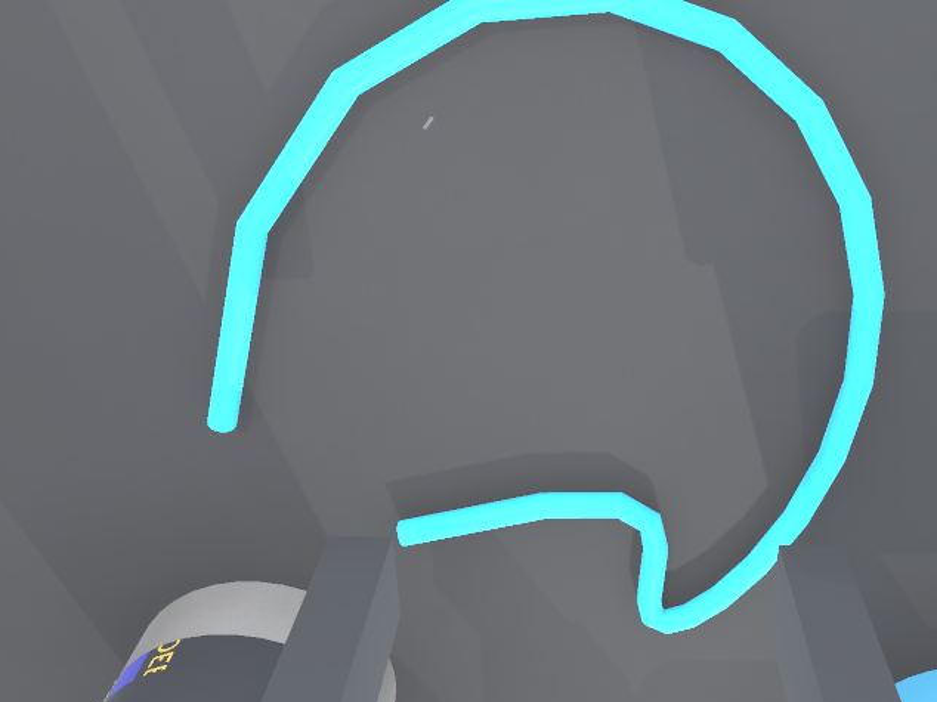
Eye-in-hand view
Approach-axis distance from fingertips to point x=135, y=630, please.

0.9in or so.

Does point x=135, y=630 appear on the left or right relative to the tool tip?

Should be left.

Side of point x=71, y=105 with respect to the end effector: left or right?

left

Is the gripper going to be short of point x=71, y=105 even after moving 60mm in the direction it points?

No.

